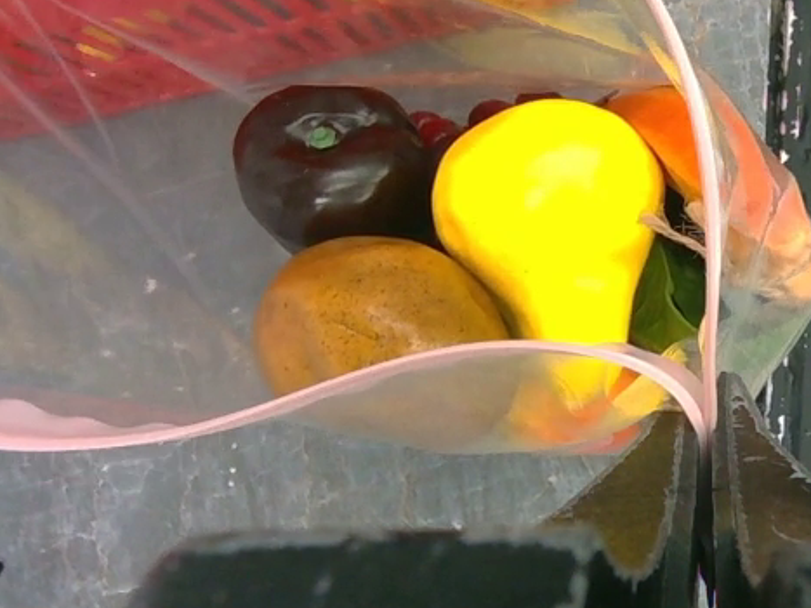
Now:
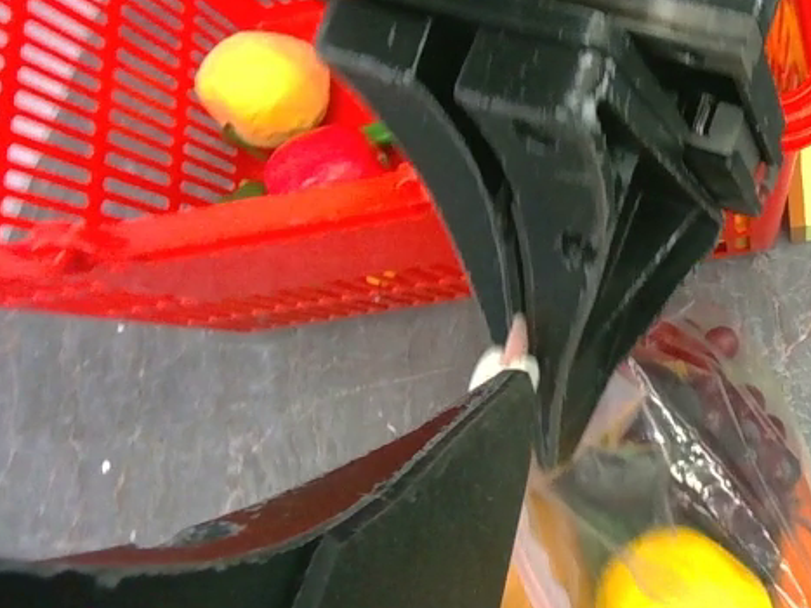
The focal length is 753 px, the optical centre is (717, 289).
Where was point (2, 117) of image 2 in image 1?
out of view
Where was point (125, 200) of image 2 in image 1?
out of view
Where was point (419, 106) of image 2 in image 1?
moved
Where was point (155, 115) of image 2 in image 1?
out of view
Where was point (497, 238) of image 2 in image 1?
moved
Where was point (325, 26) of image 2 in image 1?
moved
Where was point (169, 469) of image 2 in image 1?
out of view
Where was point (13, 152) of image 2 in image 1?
out of view
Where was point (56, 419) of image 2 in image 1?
out of view
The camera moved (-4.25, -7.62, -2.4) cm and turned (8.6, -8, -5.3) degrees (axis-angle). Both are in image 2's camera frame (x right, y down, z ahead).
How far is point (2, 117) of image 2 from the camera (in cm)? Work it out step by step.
Same point in image 1: out of view, so can't triangulate
Depth by eye ~ 38.8 cm
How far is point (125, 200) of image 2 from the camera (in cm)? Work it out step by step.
Same point in image 1: out of view, so can't triangulate
Depth by eye ~ 44.8 cm
